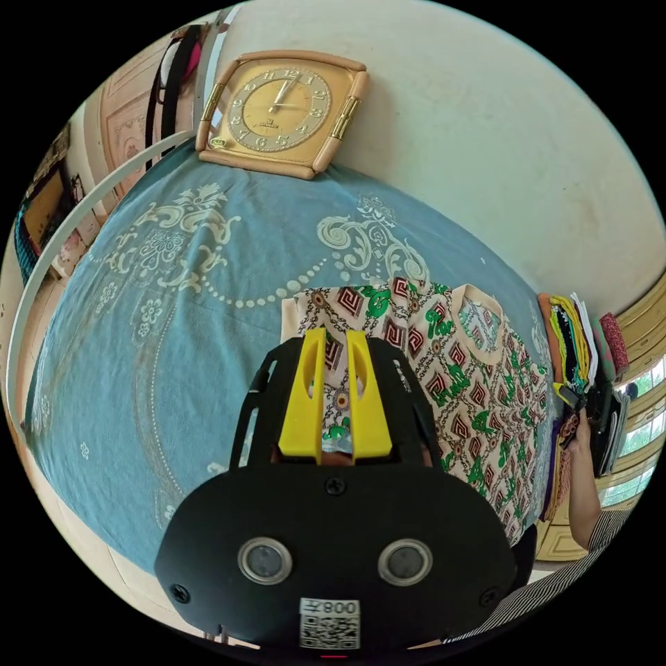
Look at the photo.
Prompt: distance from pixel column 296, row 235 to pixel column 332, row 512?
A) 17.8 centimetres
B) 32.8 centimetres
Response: B

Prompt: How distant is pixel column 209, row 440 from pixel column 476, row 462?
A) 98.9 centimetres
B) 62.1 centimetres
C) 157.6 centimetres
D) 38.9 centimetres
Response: D

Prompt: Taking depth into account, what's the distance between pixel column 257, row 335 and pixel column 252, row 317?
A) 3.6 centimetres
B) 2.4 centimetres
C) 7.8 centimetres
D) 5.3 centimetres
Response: B

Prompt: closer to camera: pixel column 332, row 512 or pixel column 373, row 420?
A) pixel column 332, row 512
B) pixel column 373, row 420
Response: A

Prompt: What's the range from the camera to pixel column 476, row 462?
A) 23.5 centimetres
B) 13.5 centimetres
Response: A

